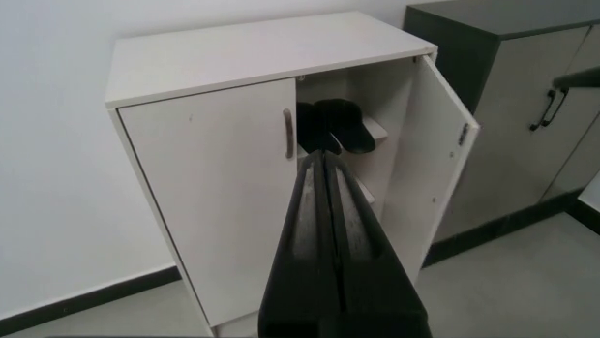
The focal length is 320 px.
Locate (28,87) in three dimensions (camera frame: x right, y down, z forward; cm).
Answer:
(-49.8, -14.9, 58.4)

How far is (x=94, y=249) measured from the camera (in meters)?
0.84

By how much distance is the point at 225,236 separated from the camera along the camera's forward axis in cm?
59.4

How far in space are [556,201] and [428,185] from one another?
0.96 meters

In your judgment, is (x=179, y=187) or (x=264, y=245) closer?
(x=179, y=187)

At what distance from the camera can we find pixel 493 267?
3.596 feet

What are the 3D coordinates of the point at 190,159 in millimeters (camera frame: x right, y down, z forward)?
(-160, -14, 467)

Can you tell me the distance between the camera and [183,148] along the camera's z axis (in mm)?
453

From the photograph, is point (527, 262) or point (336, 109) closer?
point (336, 109)

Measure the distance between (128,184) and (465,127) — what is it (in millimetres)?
727

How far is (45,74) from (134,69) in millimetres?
266

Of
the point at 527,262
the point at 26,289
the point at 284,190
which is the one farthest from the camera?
the point at 527,262

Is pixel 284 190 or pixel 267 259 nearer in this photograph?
pixel 284 190

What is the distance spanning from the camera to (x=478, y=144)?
2.425 feet

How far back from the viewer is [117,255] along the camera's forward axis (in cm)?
88.5

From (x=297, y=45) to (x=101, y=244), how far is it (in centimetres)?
73.5

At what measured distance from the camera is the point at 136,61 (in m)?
0.48

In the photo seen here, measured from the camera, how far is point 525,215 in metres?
1.19

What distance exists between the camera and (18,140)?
24.70 inches

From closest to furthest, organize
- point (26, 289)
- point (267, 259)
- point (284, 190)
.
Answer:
point (284, 190), point (267, 259), point (26, 289)

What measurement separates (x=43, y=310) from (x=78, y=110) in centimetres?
64.7

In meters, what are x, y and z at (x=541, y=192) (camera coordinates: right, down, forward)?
(0.819, 0.079, 1.085)

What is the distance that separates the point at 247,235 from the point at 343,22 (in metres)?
0.45
